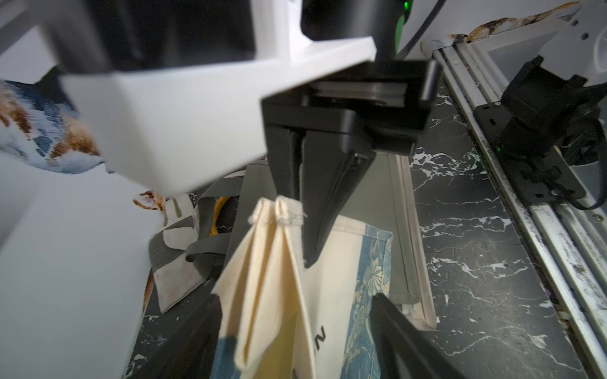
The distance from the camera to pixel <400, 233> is 13 inches.
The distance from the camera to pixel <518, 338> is 10 inches.
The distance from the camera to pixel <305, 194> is 4 inches.
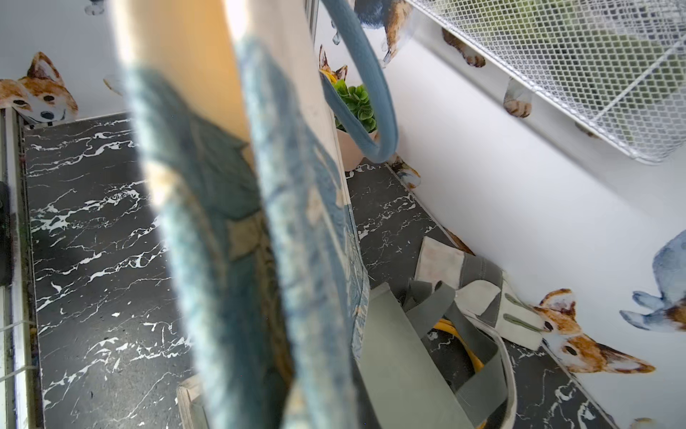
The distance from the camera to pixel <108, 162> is 19 inches.
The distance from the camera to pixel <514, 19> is 11 inches.
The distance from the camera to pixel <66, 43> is 20 inches.
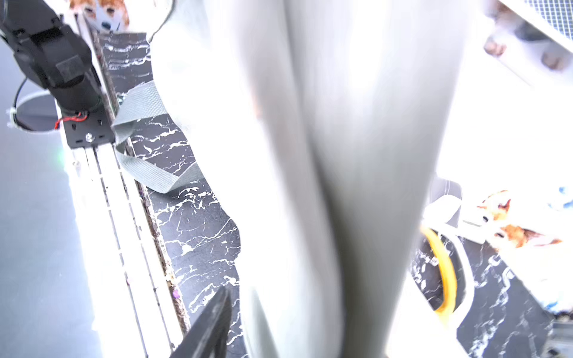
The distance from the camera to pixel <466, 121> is 20 inches.
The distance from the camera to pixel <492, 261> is 19 inches.
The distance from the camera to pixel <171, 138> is 17 inches.
